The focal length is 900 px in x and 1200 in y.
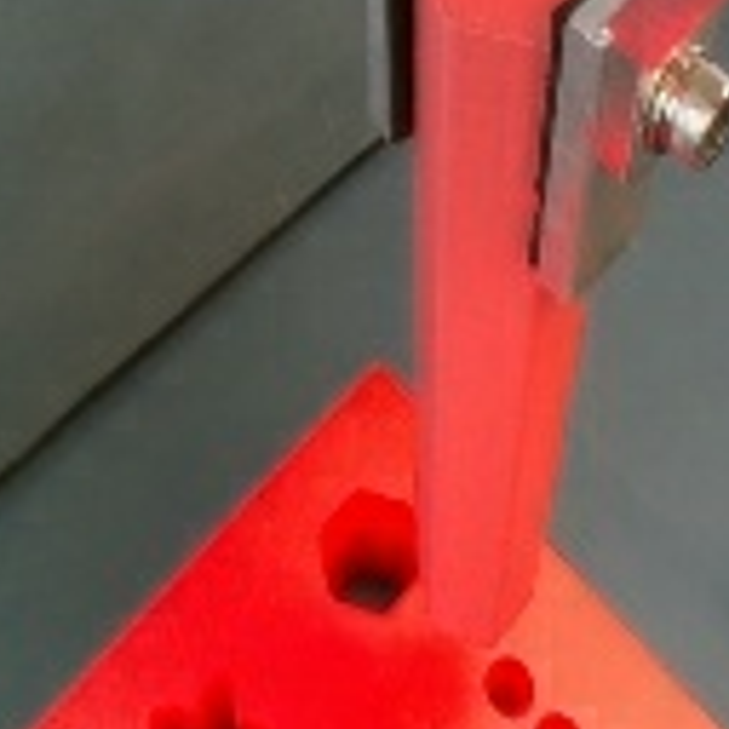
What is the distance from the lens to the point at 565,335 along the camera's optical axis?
167 millimetres

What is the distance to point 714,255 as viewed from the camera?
0.425 m

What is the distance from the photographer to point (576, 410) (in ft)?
1.271

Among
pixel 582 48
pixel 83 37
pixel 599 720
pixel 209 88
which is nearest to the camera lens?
pixel 582 48

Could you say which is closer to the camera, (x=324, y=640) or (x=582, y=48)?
(x=582, y=48)

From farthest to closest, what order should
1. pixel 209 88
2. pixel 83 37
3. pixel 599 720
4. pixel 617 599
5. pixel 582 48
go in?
pixel 209 88, pixel 83 37, pixel 617 599, pixel 599 720, pixel 582 48

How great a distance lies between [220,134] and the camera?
16.04 inches

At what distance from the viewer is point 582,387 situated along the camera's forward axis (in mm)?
393

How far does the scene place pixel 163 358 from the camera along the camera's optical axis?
0.401 metres

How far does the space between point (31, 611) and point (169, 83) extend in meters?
0.171

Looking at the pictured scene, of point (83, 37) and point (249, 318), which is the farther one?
point (249, 318)

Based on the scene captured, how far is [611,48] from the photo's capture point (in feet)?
0.357

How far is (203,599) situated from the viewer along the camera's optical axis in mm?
299

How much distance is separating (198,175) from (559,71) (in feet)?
0.991

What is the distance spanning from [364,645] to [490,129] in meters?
0.186

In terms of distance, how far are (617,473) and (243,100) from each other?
207mm

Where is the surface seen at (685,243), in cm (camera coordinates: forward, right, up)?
(43.0, 15.8, 4.4)

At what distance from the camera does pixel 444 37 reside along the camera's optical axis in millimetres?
126

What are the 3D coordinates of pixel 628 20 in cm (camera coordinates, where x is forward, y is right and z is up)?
(11.1, 3.4, 3.3)

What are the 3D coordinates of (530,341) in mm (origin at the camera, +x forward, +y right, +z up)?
(157, 30, 3)

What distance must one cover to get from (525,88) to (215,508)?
26.8 cm

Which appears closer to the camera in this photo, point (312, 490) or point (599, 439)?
point (312, 490)

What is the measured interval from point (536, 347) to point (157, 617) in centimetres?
18.0
